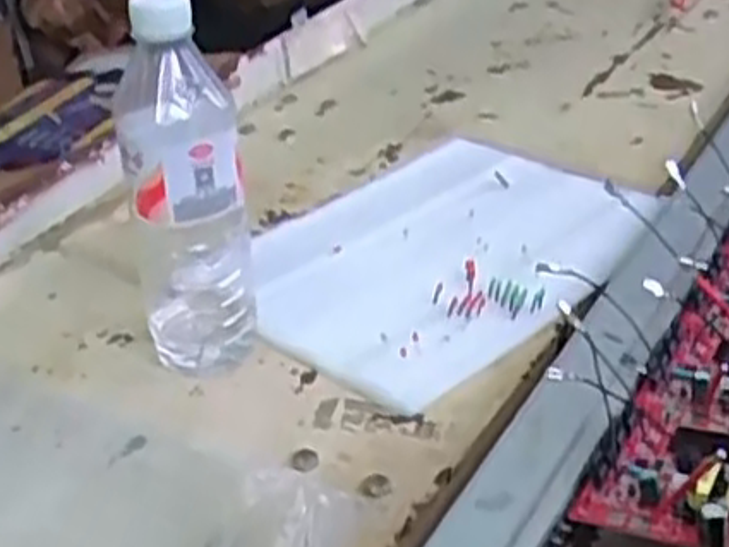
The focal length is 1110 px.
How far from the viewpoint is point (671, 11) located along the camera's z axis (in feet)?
3.463

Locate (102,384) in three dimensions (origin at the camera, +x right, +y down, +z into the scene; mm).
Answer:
(-156, 66, 668)

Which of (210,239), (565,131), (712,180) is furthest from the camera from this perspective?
(565,131)

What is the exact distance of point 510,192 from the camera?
826 millimetres

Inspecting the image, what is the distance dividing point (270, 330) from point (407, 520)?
0.179 m

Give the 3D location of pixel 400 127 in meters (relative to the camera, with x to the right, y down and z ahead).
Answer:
(0.033, -0.132, 1.001)

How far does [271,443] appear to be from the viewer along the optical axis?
1.981 feet

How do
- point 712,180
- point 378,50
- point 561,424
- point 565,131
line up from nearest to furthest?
1. point 561,424
2. point 712,180
3. point 565,131
4. point 378,50

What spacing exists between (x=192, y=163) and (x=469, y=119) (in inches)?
16.58

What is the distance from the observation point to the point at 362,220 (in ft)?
2.570

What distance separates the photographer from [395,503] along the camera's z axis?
0.572 meters

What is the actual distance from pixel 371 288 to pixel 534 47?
43.9 cm

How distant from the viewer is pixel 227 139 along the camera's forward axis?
60.3cm

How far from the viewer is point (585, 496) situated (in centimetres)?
53.4

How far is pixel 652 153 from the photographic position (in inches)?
38.39

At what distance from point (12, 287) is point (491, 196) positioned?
0.351 meters

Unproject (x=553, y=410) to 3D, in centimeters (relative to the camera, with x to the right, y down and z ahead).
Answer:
(9.8, 7.1, 57.1)

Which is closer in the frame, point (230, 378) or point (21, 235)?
point (230, 378)

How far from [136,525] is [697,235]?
38.8 cm

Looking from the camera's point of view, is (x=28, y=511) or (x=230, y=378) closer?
(x=28, y=511)

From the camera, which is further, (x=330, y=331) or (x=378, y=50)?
(x=378, y=50)

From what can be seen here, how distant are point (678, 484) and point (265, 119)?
55.6 centimetres

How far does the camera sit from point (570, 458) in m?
0.554
